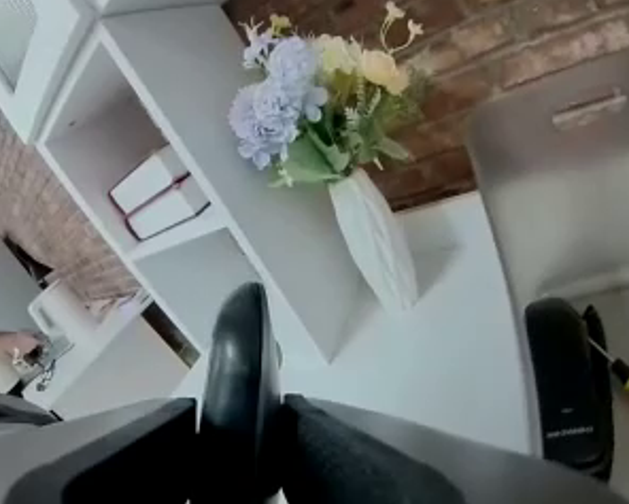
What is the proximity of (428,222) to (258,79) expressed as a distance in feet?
1.118

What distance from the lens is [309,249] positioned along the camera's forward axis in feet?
1.486

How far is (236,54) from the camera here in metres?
0.402

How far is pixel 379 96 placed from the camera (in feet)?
1.117

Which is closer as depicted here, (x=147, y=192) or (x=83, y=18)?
(x=83, y=18)

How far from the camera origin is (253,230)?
0.361m

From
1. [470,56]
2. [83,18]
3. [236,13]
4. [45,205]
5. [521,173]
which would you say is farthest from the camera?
[45,205]

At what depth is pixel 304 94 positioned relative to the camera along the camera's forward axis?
0.304 meters

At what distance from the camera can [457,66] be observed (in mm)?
431

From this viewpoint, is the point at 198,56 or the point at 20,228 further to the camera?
the point at 20,228

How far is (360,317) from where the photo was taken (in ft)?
1.630

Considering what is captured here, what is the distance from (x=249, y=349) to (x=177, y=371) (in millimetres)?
1269

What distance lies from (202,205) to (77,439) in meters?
0.394

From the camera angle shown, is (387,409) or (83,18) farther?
(387,409)

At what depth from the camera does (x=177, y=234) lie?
413 mm

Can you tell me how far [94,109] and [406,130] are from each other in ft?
1.694

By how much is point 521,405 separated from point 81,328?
4.530 feet

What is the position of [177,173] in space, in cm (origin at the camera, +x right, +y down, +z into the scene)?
(-17.9, -10.6, 39.2)

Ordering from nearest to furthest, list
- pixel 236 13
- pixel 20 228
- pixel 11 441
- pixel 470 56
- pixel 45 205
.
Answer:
1. pixel 11 441
2. pixel 470 56
3. pixel 236 13
4. pixel 45 205
5. pixel 20 228

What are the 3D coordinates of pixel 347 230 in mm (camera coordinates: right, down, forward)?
(42, -27, 415)

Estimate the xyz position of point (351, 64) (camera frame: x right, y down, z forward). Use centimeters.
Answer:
(4.6, -19.6, 31.7)

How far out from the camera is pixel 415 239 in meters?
0.539

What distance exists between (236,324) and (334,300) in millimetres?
395
